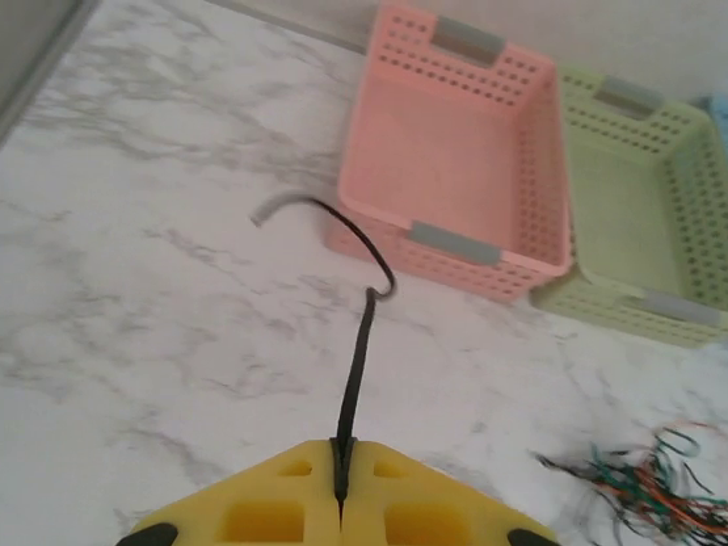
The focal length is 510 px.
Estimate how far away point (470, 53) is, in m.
0.57
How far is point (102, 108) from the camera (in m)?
0.49
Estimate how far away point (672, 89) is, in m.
0.62
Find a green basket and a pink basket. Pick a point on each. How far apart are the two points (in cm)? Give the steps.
Green basket: pixel (668, 268), depth: about 57.9 cm
Pink basket: pixel (454, 177), depth: about 55.7 cm
Difference across the image: about 26.8 cm
Depth difference = 57.9 - 55.7 = 2.2 cm
Straight-line distance = sqrt(difference across the image^2 + depth difference^2) = sqrt(26.8^2 + 2.2^2) = 26.9 cm
